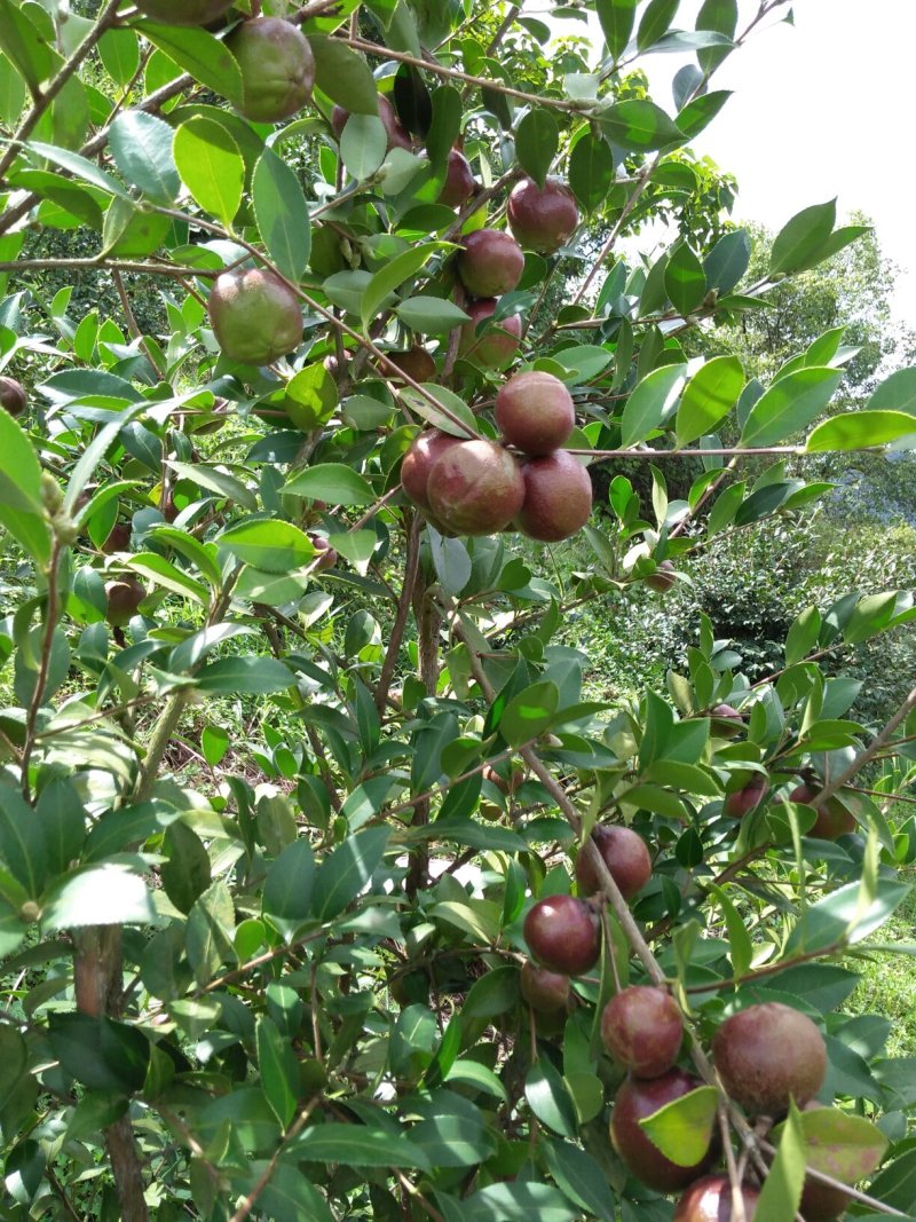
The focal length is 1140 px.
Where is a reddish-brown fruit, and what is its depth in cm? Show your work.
Location: (770, 1057)
Edges: (715, 1035), (823, 1079)
Size in pixels = sqrt((823 - 715)**2 + (1079 - 1035)**2) = 117 px
True size ~ 3.5 cm
Depth = focal length * true size / size in pixels = 1140 * 3.5 / 117 = 34.1 cm
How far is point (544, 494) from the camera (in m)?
0.435
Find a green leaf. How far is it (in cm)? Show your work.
Location: (281, 214)
Edges: (267, 149), (297, 278)
Size in pixels = sqrt((297 - 267)**2 + (278 - 149)**2) = 132 px
True size ~ 4.9 cm
Depth = focal length * true size / size in pixels = 1140 * 4.9 / 132 = 42.3 cm
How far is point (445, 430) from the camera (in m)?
0.441
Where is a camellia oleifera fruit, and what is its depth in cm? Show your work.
Location: (640, 1142)
Edges: (644, 1078), (662, 1191)
Size in pixels = sqrt((662 - 644)**2 + (1191 - 1078)**2) = 114 px
True size ~ 3.7 cm
Depth = focal length * true size / size in pixels = 1140 * 3.7 / 114 = 37.0 cm
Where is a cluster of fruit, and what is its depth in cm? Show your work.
Location: (500, 473)
Edges: (416, 503), (574, 424)
Size in pixels = sqrt((574 - 416)**2 + (503 - 424)**2) = 177 px
True size ~ 6.7 cm
Depth = focal length * true size / size in pixels = 1140 * 6.7 / 177 = 43.2 cm
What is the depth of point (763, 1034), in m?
0.342
